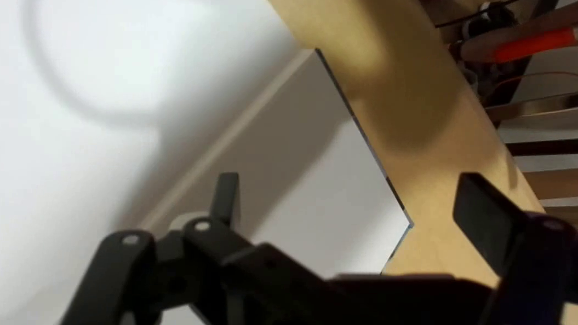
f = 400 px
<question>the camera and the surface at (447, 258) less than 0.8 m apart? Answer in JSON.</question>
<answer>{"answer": true}</answer>
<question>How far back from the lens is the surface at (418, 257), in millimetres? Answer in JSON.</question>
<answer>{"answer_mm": 370}</answer>
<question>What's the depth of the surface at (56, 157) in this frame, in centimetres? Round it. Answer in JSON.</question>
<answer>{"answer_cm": 19}</answer>
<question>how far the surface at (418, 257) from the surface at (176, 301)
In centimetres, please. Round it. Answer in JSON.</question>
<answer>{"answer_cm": 30}</answer>
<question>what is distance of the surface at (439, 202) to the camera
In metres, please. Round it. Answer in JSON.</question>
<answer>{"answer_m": 0.39}</answer>
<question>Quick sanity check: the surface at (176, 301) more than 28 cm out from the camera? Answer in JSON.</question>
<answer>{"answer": false}</answer>
